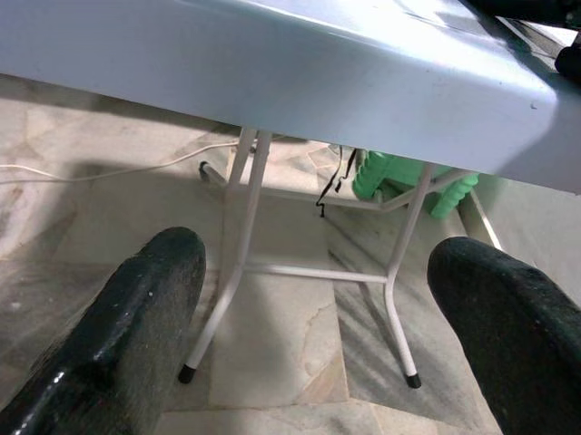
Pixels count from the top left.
[request] What depth does the camera see the white table legs at (240, 245) at? Answer in centimetres. No need to be exact. Digits only.
[reply] 76
[request] What depth would a depth sensor at the camera report for the marble floor at (281, 354)? Answer in centimetres. No need to be exact. Digits only.
[reply] 84
[request] I want to know how far the spot at pixel (517, 122) is from the camera. Answer in centimetres. No need to be exact. Digits only.
[reply] 15
[request] Estimate the distance that separates the marble floor at (281, 354) and the spot at pixel (22, 353). Answer in centimetres. No need to be exact. Digits only.
[reply] 52
[request] Which has the larger depth value, the spot at pixel (211, 17) or the spot at pixel (10, 354)?
[reply] spot at pixel (10, 354)
[request] Of the spot at pixel (389, 14) and the spot at pixel (162, 293), which has the smaller depth?
[reply] spot at pixel (162, 293)
[request] ok so the spot at pixel (22, 353) and the spot at pixel (516, 399), which one is further away from the camera in this shot
[reply] spot at pixel (22, 353)
